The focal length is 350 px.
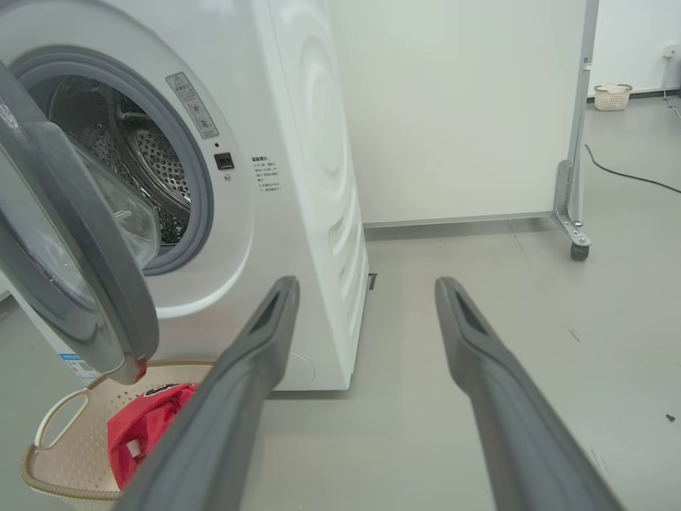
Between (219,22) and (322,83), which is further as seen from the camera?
(322,83)

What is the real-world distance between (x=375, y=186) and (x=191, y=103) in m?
0.653

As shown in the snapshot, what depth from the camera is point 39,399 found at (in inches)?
30.78

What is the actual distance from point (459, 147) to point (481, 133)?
61mm

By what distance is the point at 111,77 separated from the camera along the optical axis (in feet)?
1.373

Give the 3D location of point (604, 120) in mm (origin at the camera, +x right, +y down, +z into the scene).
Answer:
(1609, -827, 2090)

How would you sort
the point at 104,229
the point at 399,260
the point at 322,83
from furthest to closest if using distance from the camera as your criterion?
the point at 399,260 → the point at 322,83 → the point at 104,229

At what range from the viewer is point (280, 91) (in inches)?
16.41

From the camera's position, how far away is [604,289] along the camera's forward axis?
0.757 meters

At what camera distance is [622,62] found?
2479 mm

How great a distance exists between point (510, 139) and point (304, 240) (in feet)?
2.261

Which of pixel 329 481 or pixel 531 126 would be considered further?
pixel 531 126

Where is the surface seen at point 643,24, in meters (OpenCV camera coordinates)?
(2.089, -1.605, 2.342)

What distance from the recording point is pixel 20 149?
9.63 inches

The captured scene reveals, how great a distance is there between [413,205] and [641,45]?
271.3 centimetres

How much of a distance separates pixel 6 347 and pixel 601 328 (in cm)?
156.8

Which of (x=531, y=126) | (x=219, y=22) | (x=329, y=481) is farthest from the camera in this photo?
(x=531, y=126)

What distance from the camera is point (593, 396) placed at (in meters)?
0.536

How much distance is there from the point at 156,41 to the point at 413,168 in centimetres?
70.5

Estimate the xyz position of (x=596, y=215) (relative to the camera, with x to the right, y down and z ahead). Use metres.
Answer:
(0.812, -0.129, 1.075)

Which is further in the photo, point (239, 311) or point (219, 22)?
point (239, 311)

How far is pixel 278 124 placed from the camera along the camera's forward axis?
0.417m

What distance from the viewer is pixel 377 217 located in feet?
3.519
